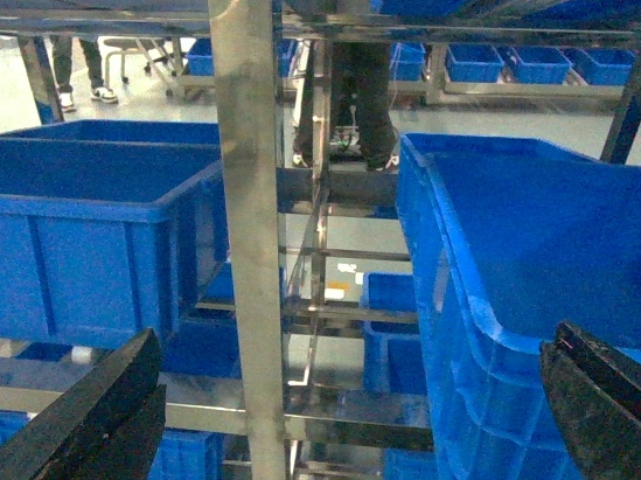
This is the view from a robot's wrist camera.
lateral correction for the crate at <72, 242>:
left: 24.6 cm
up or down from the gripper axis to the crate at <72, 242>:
down
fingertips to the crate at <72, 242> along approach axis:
32.2 cm
